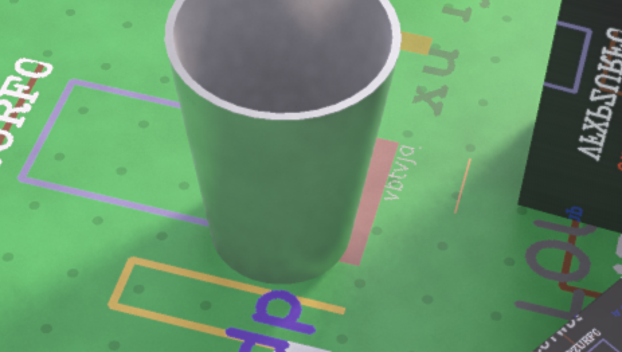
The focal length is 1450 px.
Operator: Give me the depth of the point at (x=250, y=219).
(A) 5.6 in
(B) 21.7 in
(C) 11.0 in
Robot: (B)
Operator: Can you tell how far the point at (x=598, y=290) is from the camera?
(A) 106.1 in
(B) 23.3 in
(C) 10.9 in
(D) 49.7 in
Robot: (B)
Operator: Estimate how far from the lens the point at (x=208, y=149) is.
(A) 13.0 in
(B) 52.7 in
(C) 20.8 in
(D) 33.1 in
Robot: (C)
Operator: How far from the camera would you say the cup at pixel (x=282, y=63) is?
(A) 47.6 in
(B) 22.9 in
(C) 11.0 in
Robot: (B)
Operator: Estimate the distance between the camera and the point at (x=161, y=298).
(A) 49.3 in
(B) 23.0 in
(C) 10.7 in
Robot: (B)
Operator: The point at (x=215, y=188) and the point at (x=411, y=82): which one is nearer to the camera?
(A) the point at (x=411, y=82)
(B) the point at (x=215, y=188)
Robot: (B)
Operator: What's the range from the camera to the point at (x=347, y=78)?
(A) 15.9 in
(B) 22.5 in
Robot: (B)
